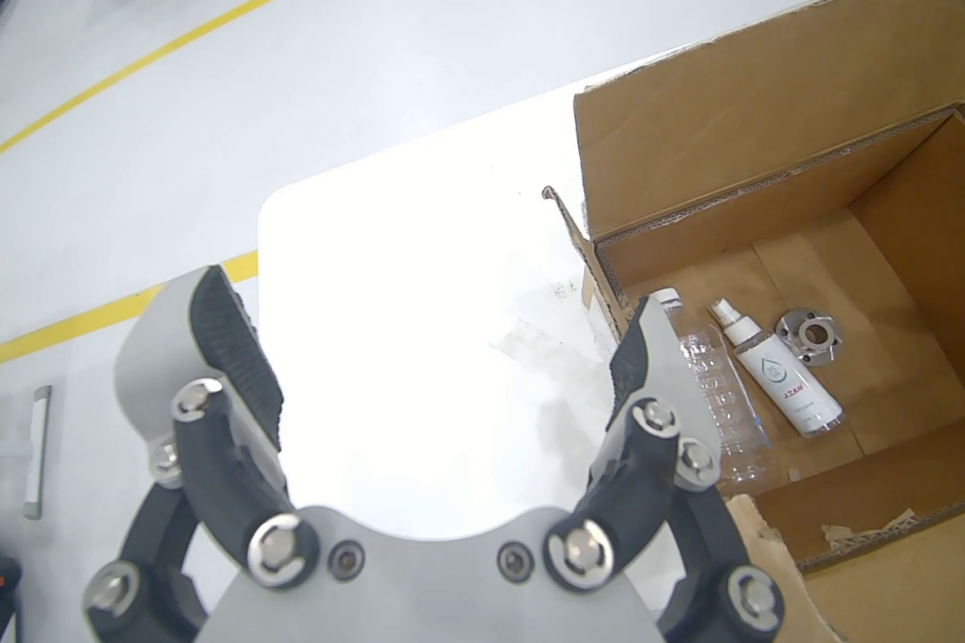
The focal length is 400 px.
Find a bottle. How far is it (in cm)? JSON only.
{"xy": [764, 354], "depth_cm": 34.9}
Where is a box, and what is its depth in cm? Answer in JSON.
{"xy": [801, 159], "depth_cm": 26.9}
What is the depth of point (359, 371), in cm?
49.1
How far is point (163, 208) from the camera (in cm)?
160.1
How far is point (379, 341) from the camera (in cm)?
49.7
